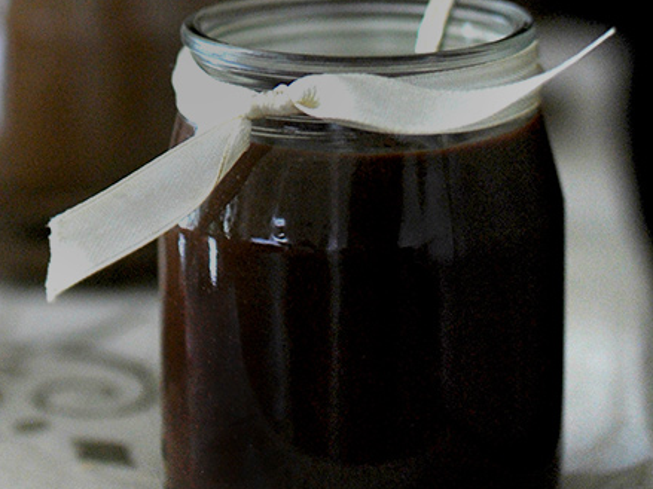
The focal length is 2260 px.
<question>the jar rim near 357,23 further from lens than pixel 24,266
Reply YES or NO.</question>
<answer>NO</answer>
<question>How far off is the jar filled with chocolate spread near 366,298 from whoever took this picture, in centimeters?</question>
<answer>Around 34.3 centimeters</answer>
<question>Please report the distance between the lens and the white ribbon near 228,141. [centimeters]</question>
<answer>Around 34.9 centimeters</answer>
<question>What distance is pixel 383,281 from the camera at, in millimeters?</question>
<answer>Around 343 millimeters</answer>
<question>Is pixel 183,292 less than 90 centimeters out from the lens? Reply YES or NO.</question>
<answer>YES</answer>
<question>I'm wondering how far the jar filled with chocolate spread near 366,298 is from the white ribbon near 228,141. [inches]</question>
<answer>Around 1.2 inches</answer>
